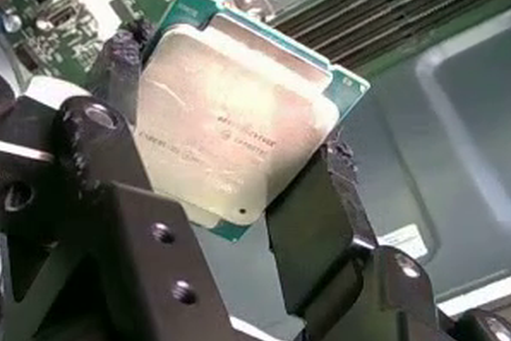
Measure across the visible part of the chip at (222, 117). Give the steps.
Physical size: about 4.2 cm
Endpoints: (139, 71), (304, 163)
Apparent size = sqrt((304 - 139)^2 + (163 - 71)^2) = 189 px
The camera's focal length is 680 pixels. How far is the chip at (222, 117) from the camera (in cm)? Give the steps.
Distance from the camera = focal length * physical size / apparent size = 680 * 4.2 / 189 = 15.1 cm
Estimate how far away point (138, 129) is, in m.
0.15
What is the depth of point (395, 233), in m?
0.25
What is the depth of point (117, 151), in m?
0.11
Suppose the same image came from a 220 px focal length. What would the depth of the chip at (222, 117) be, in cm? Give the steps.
Distance from the camera = focal length * physical size / apparent size = 220 * 4.2 / 189 = 4.9 cm
